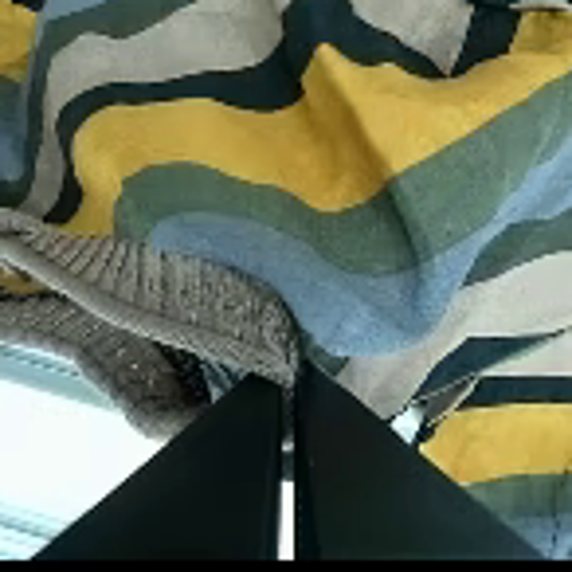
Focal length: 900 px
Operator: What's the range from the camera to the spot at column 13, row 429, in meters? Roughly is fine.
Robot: 0.42 m.
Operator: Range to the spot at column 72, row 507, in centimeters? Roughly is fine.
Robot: 44 cm.
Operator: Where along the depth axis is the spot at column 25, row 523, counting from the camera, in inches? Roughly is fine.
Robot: 18 in.
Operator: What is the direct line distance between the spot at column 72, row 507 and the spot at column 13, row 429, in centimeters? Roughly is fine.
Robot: 5 cm.
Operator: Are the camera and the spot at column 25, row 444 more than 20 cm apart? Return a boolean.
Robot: True
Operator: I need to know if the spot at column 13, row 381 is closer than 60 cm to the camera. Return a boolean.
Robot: True
